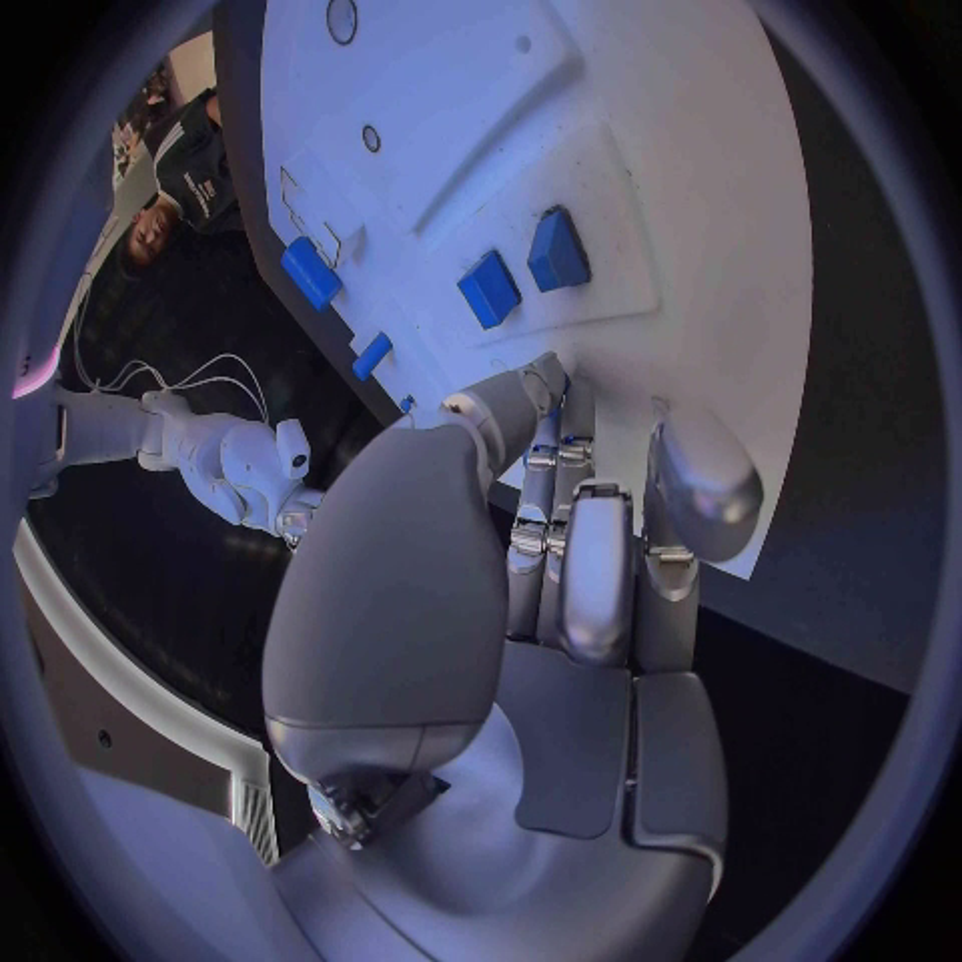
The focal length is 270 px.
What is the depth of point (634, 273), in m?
0.07
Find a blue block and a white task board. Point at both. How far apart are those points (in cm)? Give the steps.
Blue block: pixel (490, 289), depth ≈ 10.0 cm
White task board: pixel (706, 301), depth ≈ 6.4 cm
Difference in the image plane ≈ 7.2 cm
Depth difference = 10.0 - 6.4 = 3.6 cm
Distance = √(difference in the image plane² + depth difference²) = √(7.2² + 3.6²) = 8.0 cm
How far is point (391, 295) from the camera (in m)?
0.19
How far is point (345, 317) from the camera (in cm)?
28.2
